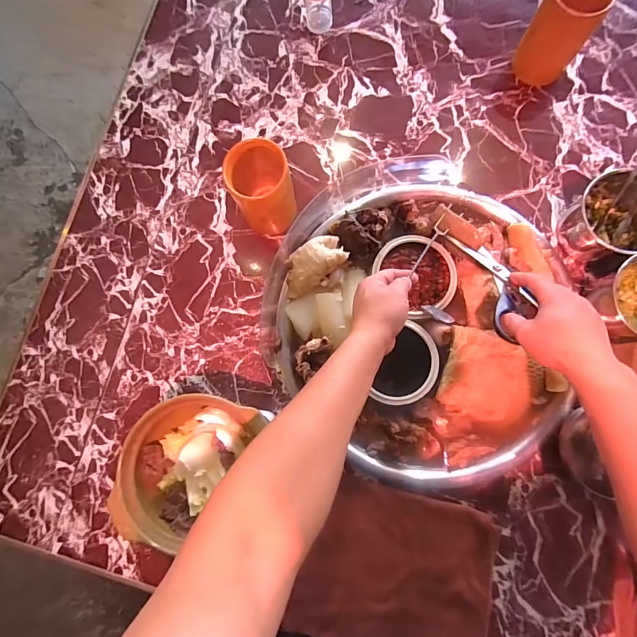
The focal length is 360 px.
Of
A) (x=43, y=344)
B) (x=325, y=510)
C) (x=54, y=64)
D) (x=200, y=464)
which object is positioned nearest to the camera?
(x=325, y=510)

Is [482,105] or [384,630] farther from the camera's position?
[482,105]

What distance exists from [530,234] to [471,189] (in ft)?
0.376

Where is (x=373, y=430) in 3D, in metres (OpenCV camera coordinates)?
(0.078, 0.160, 0.524)

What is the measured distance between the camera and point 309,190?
599 millimetres

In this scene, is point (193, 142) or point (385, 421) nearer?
point (385, 421)

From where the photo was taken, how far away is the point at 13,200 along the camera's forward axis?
5.216 ft

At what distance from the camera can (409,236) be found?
546mm

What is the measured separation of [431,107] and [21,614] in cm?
209.5

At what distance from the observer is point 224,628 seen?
0.212m

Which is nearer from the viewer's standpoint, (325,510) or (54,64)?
(325,510)

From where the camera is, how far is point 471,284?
53.0cm

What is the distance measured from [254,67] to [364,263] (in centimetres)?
40.8

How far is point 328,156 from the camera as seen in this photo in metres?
0.601

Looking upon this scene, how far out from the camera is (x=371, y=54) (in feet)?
2.063

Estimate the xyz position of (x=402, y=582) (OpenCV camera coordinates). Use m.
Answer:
(0.113, 0.354, 0.488)

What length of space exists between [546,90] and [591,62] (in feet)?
0.297

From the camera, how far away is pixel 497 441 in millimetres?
516

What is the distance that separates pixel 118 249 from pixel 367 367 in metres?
0.459

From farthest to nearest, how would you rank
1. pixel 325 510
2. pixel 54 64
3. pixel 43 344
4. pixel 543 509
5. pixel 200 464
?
pixel 54 64, pixel 43 344, pixel 543 509, pixel 200 464, pixel 325 510

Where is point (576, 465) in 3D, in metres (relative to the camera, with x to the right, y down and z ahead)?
(0.363, 0.207, 0.513)

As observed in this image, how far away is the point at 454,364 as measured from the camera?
19.76 inches

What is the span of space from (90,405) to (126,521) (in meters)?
0.210
